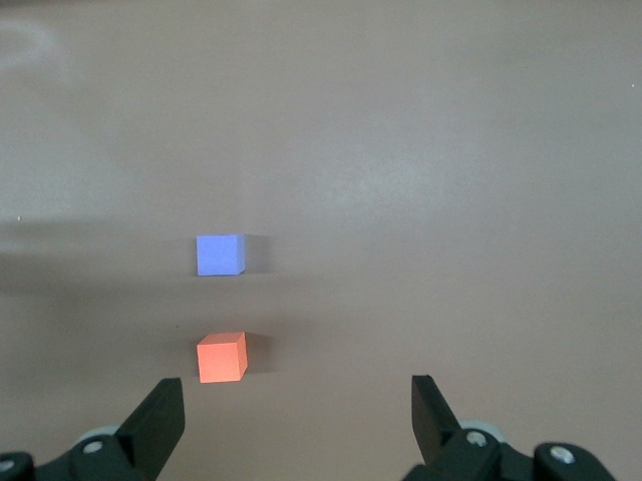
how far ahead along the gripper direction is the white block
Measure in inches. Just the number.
not in view
